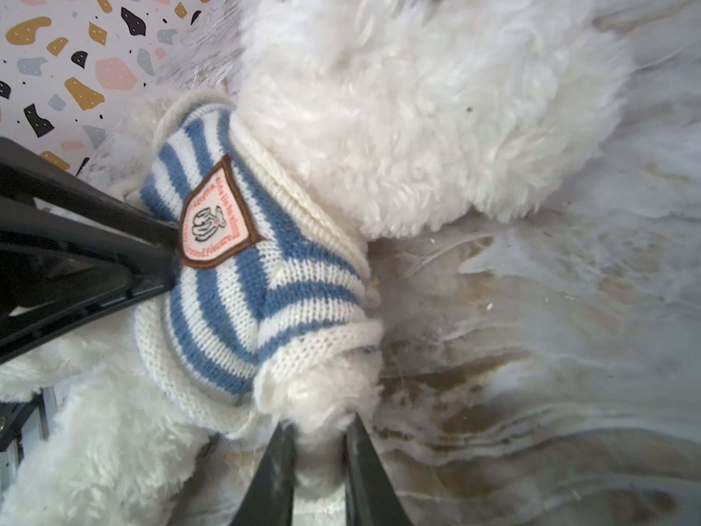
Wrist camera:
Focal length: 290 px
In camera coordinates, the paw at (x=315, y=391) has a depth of 8.2 cm.
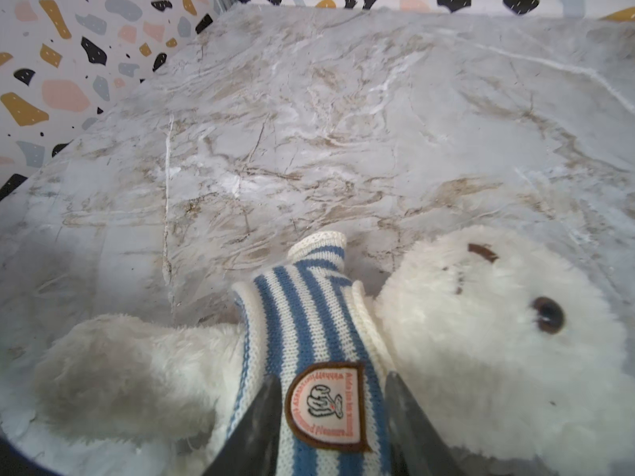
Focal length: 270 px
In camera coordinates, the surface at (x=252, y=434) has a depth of 6.9 cm.
